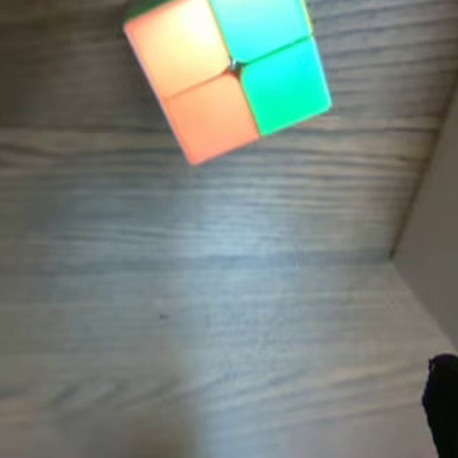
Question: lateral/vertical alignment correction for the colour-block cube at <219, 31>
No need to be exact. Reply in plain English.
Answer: The sideways and vertical offset from the gripper's axis to the colour-block cube at <219, 31> is 0.00 m right and 0.06 m up.

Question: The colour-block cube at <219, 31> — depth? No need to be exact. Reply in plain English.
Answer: The distance from the camera to the colour-block cube at <219, 31> is 0.13 m.

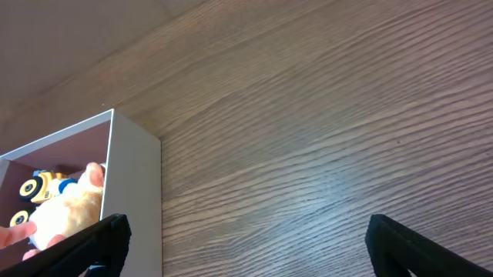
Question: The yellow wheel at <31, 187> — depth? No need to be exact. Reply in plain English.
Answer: The distance from the camera to the yellow wheel at <31, 187> is 0.33 m.

